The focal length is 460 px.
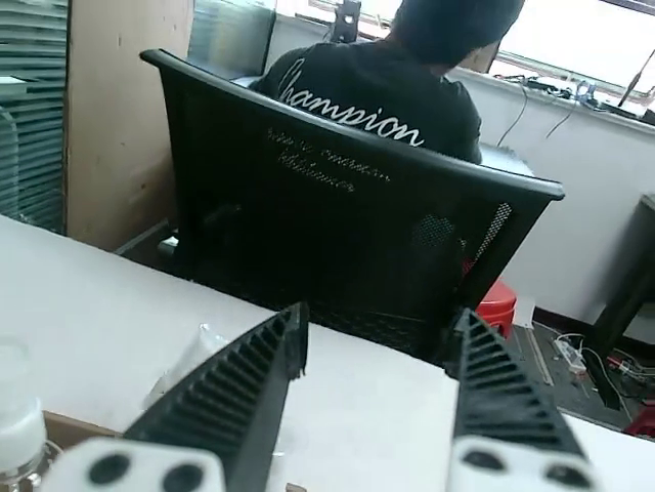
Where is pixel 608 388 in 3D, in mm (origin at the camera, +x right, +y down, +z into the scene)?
(1025, 537, 1746)

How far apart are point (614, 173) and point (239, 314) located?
6.026ft

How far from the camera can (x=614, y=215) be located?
1864 millimetres

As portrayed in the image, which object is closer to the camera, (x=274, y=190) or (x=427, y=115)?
(x=274, y=190)

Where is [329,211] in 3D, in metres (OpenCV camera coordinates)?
(-0.010, -0.043, 0.574)

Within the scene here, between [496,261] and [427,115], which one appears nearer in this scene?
[496,261]

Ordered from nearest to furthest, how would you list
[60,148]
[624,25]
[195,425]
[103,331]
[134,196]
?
[195,425] < [103,331] < [60,148] < [134,196] < [624,25]

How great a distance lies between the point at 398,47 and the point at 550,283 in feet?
5.33

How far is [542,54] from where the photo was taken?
1.81 metres

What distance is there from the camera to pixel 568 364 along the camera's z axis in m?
1.82

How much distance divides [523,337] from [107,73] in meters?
1.73

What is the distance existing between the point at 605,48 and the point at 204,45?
1.47m

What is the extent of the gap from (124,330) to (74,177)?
2.932 ft

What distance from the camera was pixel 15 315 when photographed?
1.208ft

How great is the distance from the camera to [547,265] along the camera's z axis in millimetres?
2009

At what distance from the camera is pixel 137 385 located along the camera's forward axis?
13.48 inches

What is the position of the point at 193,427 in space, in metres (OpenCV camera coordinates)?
(-0.026, 0.033, 0.085)

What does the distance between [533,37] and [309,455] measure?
75.77 inches

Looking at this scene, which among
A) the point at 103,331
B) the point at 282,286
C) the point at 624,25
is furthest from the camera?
the point at 624,25

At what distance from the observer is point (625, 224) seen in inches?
73.43

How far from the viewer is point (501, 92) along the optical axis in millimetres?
1795

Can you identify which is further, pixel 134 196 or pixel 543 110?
pixel 543 110

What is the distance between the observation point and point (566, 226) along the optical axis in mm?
1925
